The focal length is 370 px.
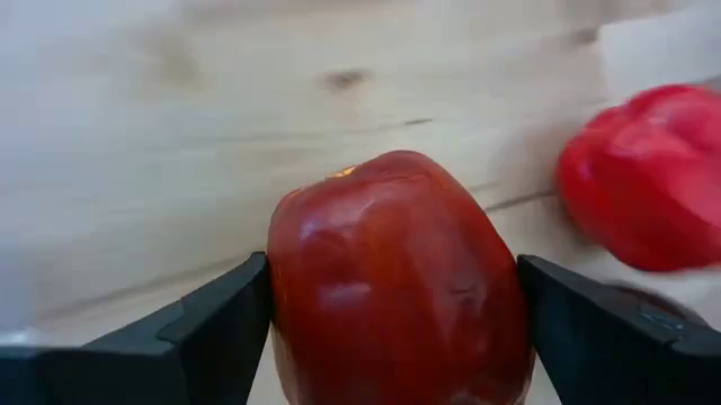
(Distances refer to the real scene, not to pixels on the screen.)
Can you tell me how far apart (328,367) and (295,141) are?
11.8cm

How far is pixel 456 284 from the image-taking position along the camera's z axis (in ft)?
0.28

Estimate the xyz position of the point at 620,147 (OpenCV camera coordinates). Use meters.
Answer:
(0.115, -0.026, 0.161)

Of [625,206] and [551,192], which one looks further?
[551,192]

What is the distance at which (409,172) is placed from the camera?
0.10 m

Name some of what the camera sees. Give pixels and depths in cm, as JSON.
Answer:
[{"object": "dark red pepper", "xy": [394, 282], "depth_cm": 8.3}]

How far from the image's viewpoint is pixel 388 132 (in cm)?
18.6

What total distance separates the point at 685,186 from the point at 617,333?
121 millimetres

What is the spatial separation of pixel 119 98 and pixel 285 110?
72mm

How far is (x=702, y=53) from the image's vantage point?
230 mm

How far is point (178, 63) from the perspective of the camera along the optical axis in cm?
16.4

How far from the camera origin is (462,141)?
195mm

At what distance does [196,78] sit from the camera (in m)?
0.17

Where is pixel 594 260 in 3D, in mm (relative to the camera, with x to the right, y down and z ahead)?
(137, 32, 215)

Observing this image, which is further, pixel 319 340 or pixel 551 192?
pixel 551 192

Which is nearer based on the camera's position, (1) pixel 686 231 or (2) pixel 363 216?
(2) pixel 363 216

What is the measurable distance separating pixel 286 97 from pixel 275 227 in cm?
9.9

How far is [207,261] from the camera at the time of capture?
0.554ft
